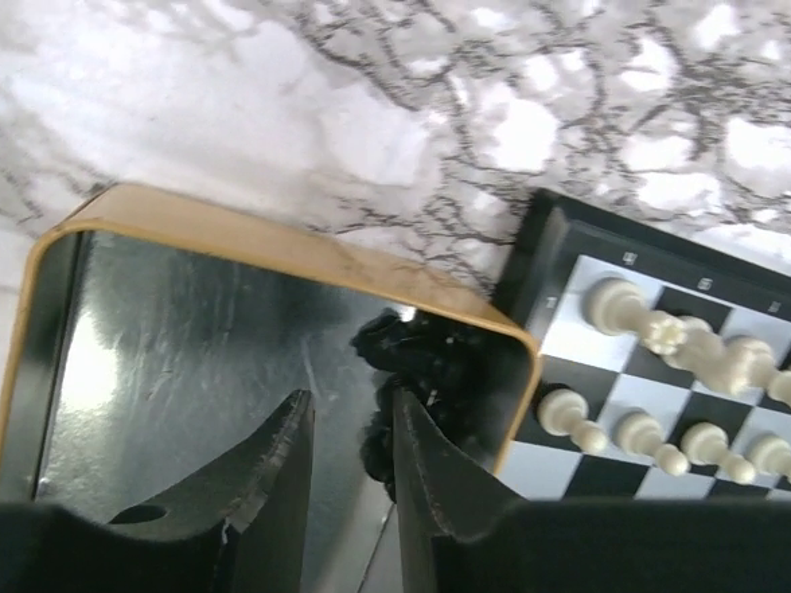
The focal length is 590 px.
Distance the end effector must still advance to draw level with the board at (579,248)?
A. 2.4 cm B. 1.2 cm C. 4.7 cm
C
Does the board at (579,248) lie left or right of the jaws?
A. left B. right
B
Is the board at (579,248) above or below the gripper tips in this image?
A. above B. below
A
